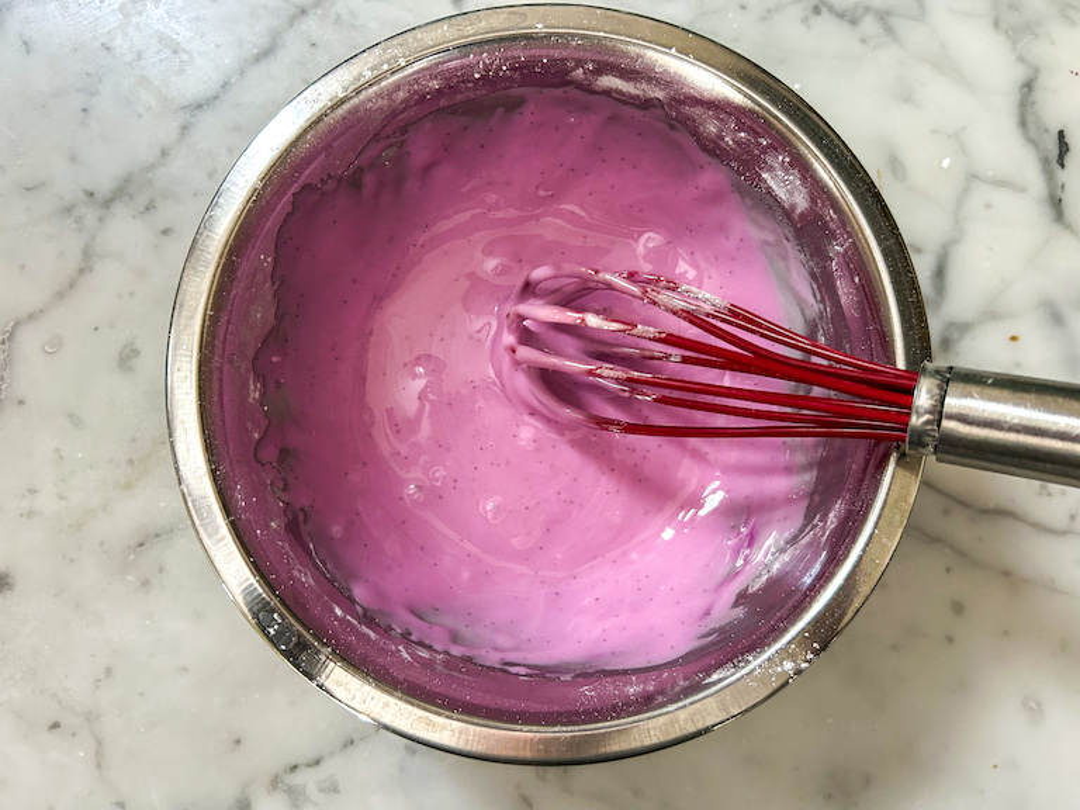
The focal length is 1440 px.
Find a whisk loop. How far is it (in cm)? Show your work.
Pixel: (706, 343)
Endpoints: (509, 315), (909, 414)
Apparent size = sqrt((909 - 509)^2 + (414 - 315)^2) = 412 px
Real size ≈ 12.4 cm
Distance = focal length * real size / apparent size = 1440 * 12.4 / 412 = 43.3 cm
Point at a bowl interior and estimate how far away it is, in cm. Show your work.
Pixel: (828, 311)
Endpoints: (333, 660), (778, 92)
Apparent size = sqrt((778 - 333)^2 + (660 - 92)^2) = 722 px
Real size ≈ 20.7 cm
Distance = focal length * real size / apparent size = 1440 * 20.7 / 722 = 41.3 cm
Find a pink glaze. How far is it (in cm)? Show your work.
Pixel: (459, 415)
Endpoints: (442, 111), (589, 668)
Apparent size = sqrt((589 - 442)^2 + (668 - 111)^2) = 576 px
Real size ≈ 18.2 cm
Distance = focal length * real size / apparent size = 1440 * 18.2 / 576 = 45.5 cm
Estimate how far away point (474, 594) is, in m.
0.450
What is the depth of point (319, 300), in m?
0.447
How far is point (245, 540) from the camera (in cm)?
40.6
